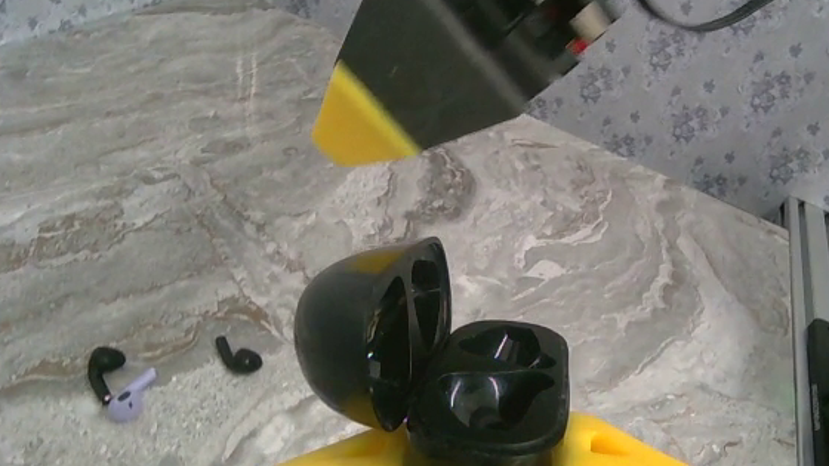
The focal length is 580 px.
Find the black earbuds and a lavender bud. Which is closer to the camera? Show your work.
Black earbuds: at (240, 357), depth ≈ 32.3 cm
Lavender bud: at (132, 397), depth ≈ 29.1 cm
Comparison: 29.1 < 32.3
Answer: lavender bud
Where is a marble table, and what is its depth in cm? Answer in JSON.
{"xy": [626, 268], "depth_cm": 48.0}
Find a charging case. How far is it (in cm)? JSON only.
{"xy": [489, 394], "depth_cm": 7.6}
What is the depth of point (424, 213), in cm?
47.0
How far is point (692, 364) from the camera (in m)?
0.415
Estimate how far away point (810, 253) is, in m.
0.571
